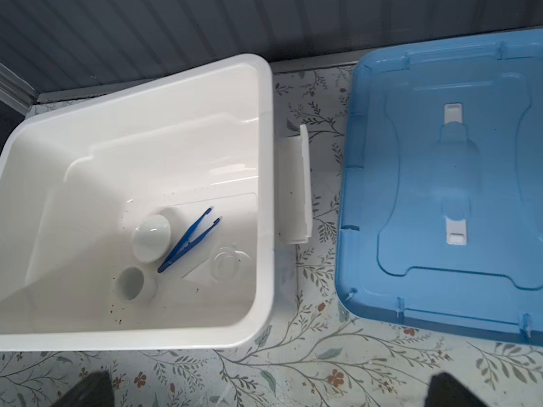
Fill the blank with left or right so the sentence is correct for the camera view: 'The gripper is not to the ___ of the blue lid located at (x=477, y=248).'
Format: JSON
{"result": "right"}
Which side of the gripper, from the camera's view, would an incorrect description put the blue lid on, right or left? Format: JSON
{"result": "left"}
